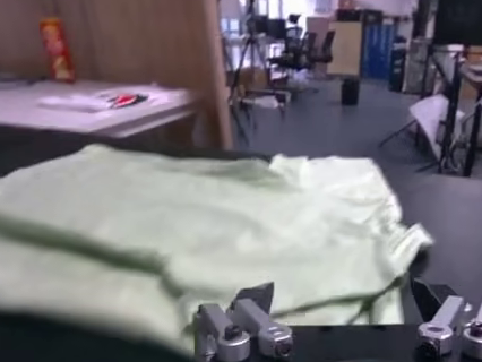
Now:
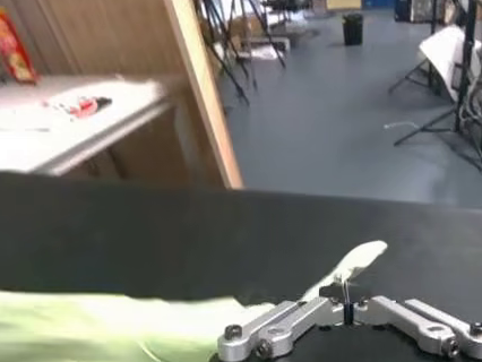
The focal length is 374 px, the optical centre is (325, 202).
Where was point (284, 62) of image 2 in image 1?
[284, 112]
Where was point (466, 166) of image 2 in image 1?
hidden
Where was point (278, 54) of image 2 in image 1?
[279, 104]
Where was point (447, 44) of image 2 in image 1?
[433, 106]
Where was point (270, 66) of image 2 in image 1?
[271, 113]
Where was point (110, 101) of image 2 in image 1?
[146, 98]
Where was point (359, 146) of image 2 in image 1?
hidden
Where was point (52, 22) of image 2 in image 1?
[96, 37]
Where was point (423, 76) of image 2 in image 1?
[411, 137]
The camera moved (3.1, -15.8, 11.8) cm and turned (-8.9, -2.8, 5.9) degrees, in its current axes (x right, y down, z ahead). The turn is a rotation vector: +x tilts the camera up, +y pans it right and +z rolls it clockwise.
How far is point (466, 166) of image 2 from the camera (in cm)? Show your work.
In image 1: hidden, so can't triangulate
Estimated depth ≈ 203.7 cm
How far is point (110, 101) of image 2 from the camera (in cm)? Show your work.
In image 1: (146, 98)
Lens distortion: small
With the camera's turn undone = (146, 98) rotated by (8.9, 2.8, -5.9) degrees = (146, 55)
Shift in y = 55 − 101 = -46 px
Pixels from centre = 55 − 202 = -147 px
Depth = (focal length × move down − pixels from centre × move ahead) ÷ shift = (374 × (-15.8) − (-147) × 11.8) ÷ (-46) = (-5909.2 − (-1734.6)) ÷ (-46) = -4174.6 ÷ (-46) = 90.8 cm
